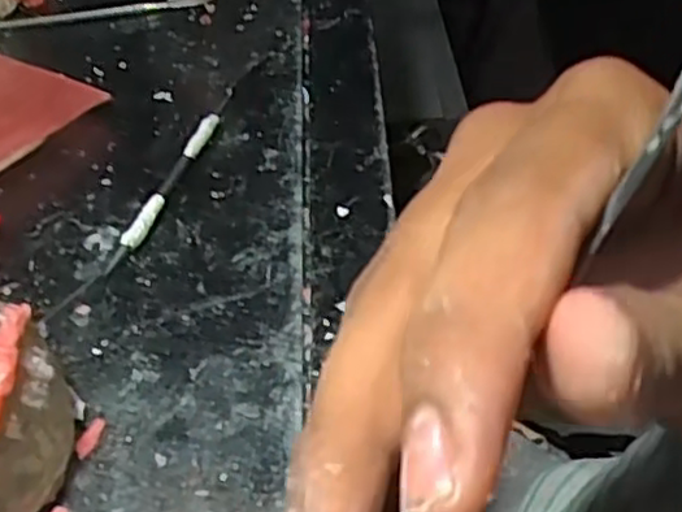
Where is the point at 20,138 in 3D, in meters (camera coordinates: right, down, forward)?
(-0.139, -0.051, 0.357)

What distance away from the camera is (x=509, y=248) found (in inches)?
4.89

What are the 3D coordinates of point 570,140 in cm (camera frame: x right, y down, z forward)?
(3.7, -1.9, 13.9)

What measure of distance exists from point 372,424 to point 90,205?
0.775 ft

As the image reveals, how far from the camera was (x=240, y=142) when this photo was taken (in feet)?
1.186

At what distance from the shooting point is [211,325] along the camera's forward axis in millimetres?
292

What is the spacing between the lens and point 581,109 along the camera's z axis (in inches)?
5.93

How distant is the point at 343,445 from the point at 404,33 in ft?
2.162

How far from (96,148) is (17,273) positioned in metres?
0.077

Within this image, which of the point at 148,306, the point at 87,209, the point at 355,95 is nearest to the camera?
the point at 148,306

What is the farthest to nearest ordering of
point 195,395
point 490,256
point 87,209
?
point 87,209 → point 195,395 → point 490,256

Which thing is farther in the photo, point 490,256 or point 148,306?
point 148,306

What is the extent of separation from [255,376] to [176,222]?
0.273ft

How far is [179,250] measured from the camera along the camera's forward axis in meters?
0.318

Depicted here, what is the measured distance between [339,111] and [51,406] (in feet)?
0.645

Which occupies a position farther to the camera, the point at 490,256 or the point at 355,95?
the point at 355,95

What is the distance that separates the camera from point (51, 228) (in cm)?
33.2

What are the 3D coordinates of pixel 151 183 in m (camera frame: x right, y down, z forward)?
(-0.079, -0.030, 0.347)

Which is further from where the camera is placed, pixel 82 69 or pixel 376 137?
pixel 82 69

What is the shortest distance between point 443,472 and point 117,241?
0.774 ft

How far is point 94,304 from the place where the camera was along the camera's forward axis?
0.988ft

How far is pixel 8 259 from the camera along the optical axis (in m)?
0.322

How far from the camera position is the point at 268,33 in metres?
0.425
